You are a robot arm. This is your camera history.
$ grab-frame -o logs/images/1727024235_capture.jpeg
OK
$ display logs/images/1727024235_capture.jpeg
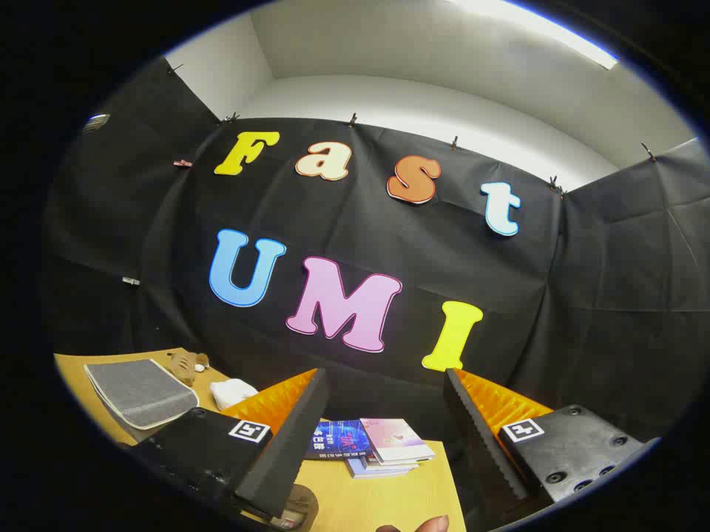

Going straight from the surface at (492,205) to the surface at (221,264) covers one hundred sixteen centimetres.
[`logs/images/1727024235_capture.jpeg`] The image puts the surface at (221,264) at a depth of ninety-three centimetres.
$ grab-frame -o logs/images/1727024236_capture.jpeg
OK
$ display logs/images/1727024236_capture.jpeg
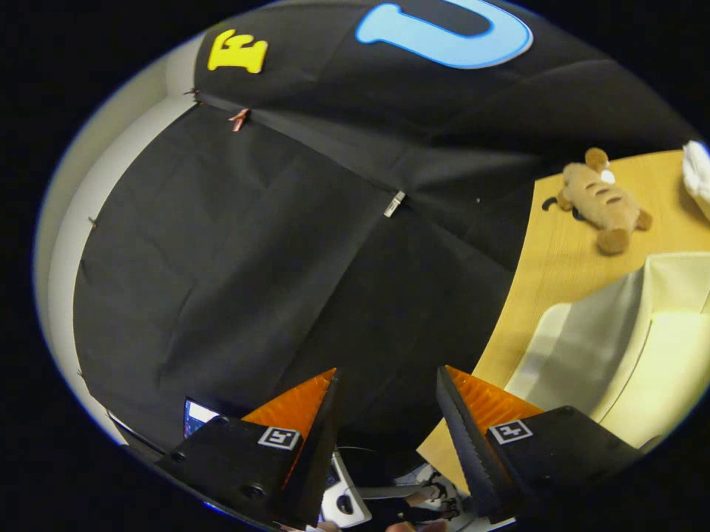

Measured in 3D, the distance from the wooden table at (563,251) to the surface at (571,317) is sixteen centimetres.
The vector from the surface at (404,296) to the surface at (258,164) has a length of seventy-three centimetres.
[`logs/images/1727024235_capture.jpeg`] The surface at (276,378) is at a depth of eighty-two centimetres.
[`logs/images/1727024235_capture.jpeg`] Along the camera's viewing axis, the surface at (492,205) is eighty-four centimetres out.
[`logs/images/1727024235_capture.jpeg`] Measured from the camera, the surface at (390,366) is seventy-nine centimetres away.
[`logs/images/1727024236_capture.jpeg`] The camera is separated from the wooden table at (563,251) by thirty-five centimetres.
